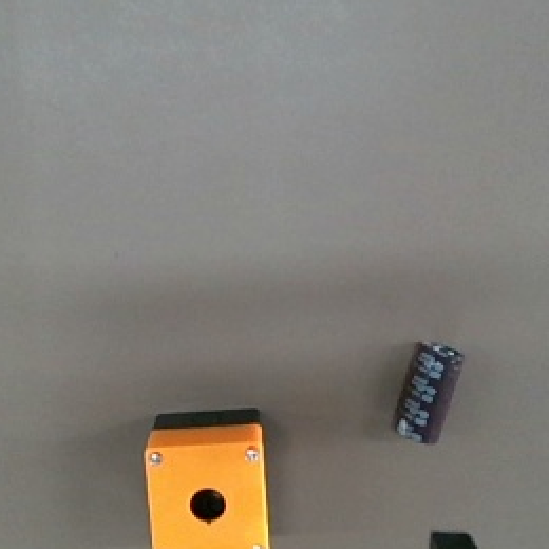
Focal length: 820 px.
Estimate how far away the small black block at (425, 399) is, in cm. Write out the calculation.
Real size ≈ 6.5 cm
Endpoints: (412, 440), (442, 346)
Apparent size = sqrt((442 - 412)^2 + (440 - 346)^2) = 99 px
Depth = focal length * real size / apparent size = 820 * 6.5 / 99 = 53.8 cm
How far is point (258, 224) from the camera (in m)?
0.532
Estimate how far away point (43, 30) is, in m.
0.512
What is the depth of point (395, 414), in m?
0.551
